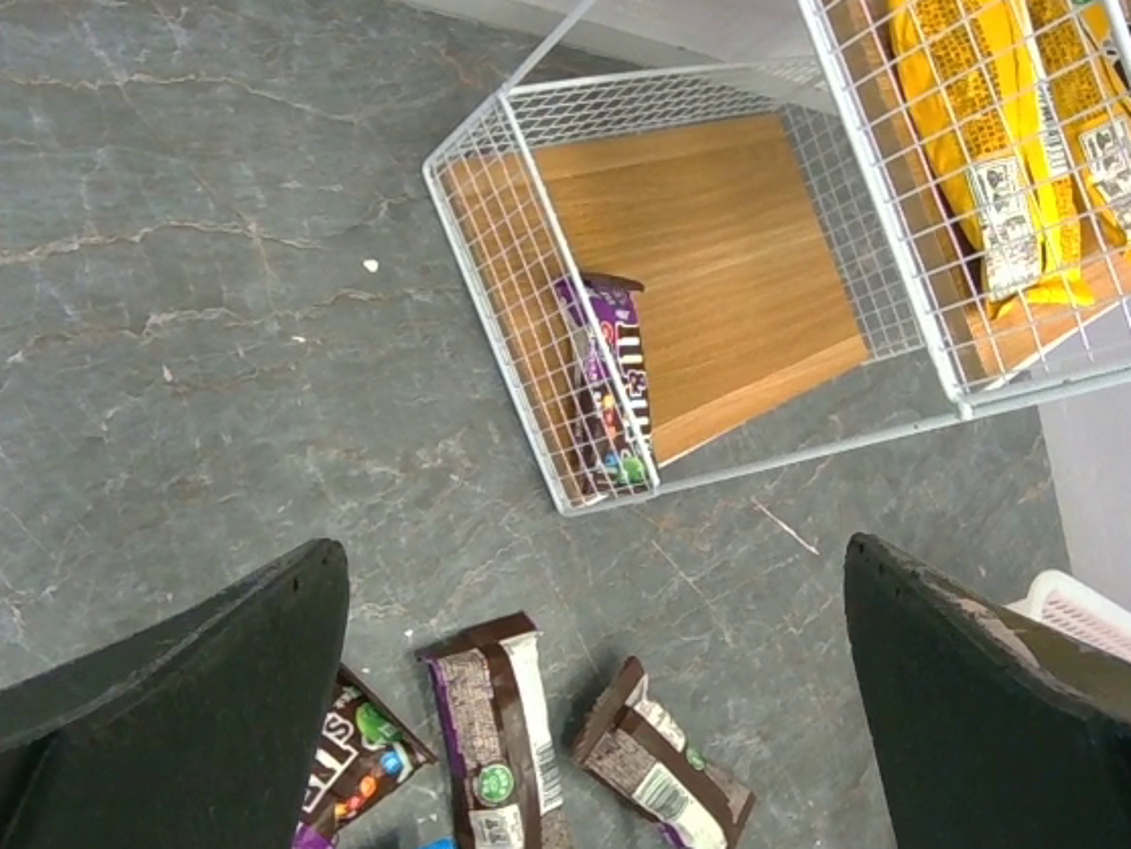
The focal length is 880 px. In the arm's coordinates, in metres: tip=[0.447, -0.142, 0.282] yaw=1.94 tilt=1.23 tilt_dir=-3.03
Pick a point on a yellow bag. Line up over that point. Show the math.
Yellow bag: at (985, 114)
Spot straight below the gripper: (221, 631)
Gap right in the picture ≈ 0.139 m
Gap up in the picture ≈ 0.141 m
Picture right, in the arm's axes = (cos(yaw), sin(yaw)) = (cos(1.94), sin(1.94)) = (-0.361, 0.933)
Picture up, in the arm's axes = (-sin(yaw), cos(yaw)) = (-0.933, -0.361)
Move = gap right · picture right + gap up · picture up = 0.139 · (-0.361, 0.933) + 0.141 · (-0.933, -0.361) = (-0.182, 0.079) m
New position = tip + move = (0.447, -0.142) + (-0.182, 0.079) = (0.265, -0.063) m
Length of the move = √((-0.182)² + 0.079²) = 0.198 m
Already lined up (within 0.02 m)? 0.198 ≥ 0.02, so no
